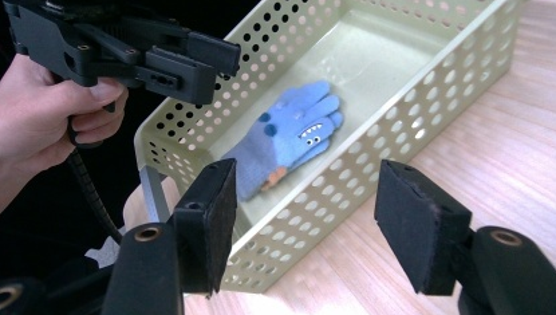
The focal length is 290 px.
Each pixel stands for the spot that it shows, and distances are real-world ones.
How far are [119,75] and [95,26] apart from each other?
0.055m

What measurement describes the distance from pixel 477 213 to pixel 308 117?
0.154 meters

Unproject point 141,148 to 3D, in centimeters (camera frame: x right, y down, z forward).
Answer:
(-13.8, -0.9, 29.4)

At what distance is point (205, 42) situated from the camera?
0.720 feet

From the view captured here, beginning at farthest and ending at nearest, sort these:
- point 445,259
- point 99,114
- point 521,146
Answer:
point 99,114, point 521,146, point 445,259

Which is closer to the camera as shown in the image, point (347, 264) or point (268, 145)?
point (347, 264)

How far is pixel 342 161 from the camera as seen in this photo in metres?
0.176

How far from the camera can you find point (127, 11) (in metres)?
0.217

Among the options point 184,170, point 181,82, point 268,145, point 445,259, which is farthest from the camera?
point 184,170

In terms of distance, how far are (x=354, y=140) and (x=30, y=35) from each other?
19.5 cm

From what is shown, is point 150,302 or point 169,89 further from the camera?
point 169,89

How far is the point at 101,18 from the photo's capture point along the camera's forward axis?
7.63 inches

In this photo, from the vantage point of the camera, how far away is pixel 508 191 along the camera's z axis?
7.24 inches

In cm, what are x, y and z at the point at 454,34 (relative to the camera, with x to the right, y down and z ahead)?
(14.7, -10.3, 24.1)

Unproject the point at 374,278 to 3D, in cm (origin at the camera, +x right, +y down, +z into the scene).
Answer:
(6.7, 8.4, 20.2)

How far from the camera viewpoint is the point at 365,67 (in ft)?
0.966

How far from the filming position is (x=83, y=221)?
4.025 feet

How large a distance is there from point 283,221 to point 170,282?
0.135 metres

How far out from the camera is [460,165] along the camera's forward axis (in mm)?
206

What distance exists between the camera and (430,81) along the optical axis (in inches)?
6.90

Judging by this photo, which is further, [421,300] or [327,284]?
[327,284]

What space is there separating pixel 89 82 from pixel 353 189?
0.178 m

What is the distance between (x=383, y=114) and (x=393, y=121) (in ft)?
0.061
